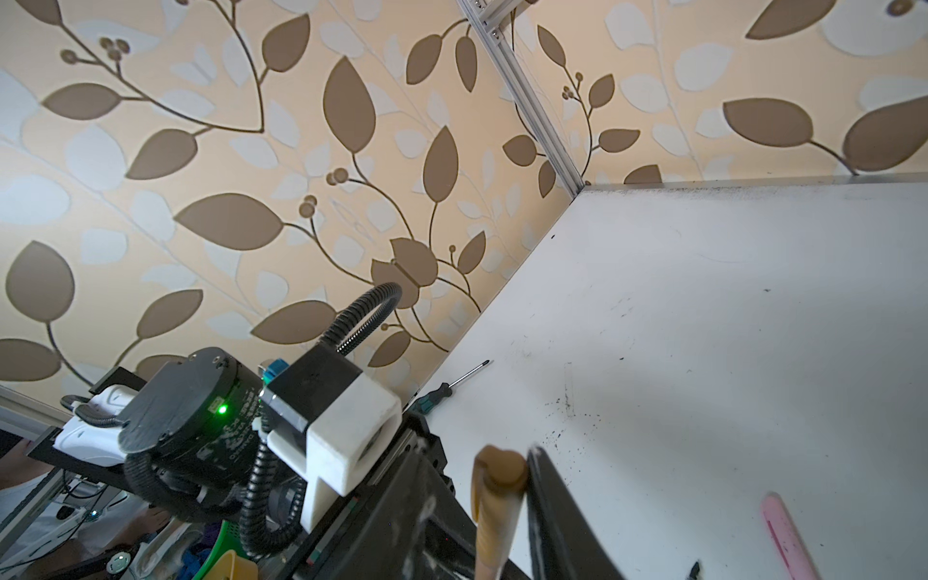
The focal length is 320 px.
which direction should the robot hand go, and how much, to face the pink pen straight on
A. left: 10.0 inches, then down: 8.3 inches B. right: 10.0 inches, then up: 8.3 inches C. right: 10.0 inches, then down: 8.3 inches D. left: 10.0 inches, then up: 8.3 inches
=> C
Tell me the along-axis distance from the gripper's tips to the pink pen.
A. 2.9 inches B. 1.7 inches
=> A
